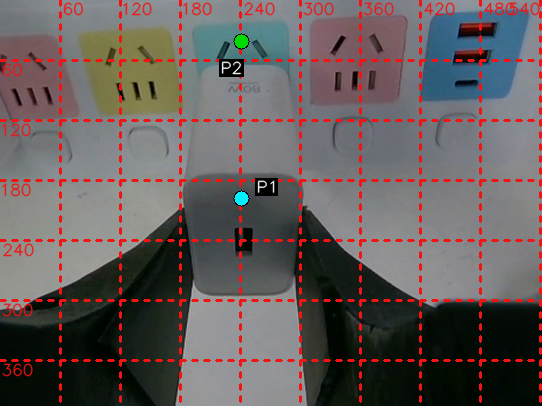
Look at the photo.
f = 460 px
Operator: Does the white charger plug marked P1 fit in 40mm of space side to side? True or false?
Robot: True.
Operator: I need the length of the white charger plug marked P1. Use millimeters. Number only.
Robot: 76
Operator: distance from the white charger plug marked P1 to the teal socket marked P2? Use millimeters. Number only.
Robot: 68
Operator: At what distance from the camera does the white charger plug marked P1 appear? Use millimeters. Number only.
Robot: 121
